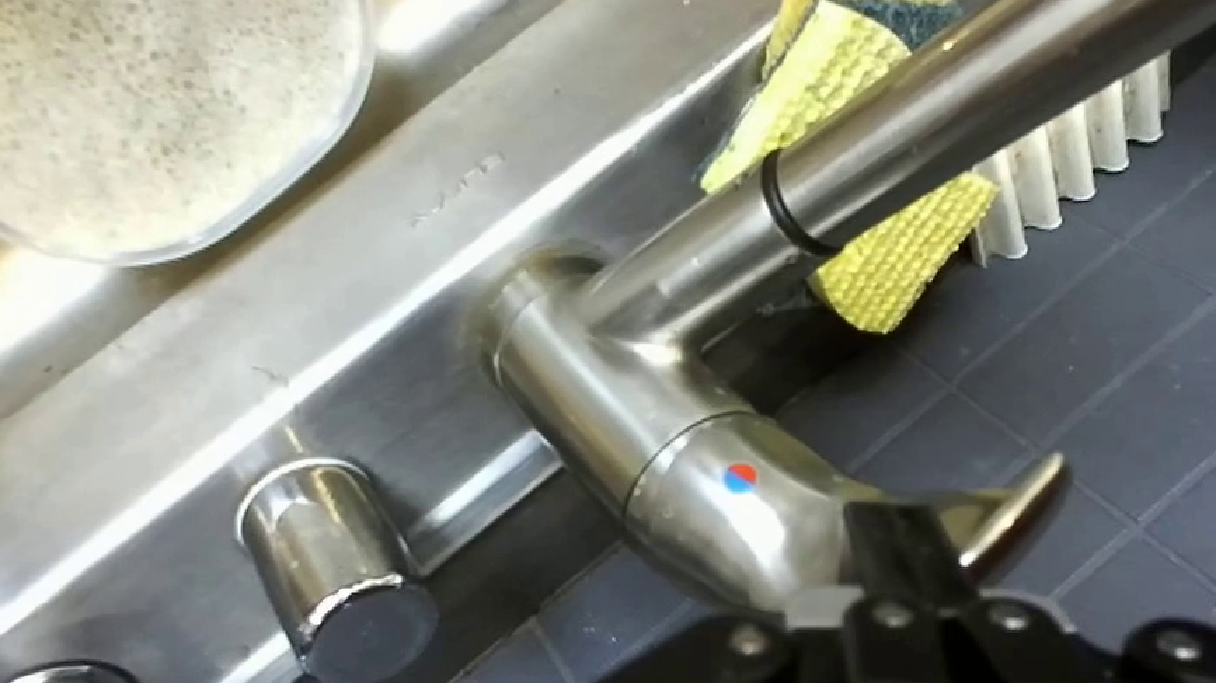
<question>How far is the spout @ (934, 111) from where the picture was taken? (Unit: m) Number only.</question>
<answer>0.220</answer>
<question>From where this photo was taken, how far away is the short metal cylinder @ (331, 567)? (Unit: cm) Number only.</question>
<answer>30.3</answer>
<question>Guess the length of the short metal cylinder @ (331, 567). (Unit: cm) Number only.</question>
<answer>7.9</answer>
